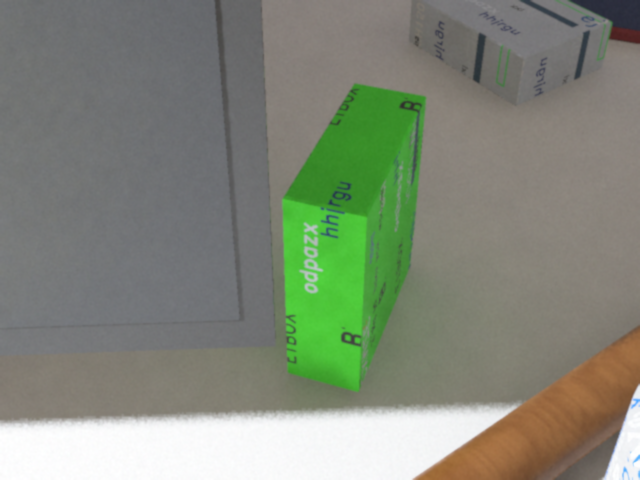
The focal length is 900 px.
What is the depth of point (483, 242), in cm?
39.4
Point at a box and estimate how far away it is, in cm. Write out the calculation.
Pixel: (512, 42)
Opposite edges: (427, 53), (605, 53)
Apparent size = 605 - 427 = 178 px
Real size: about 9.8 cm
Depth = focal length * real size / apparent size = 900 * 9.8 / 178 = 49.6 cm
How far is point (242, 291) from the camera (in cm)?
22.9
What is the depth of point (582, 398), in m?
0.296
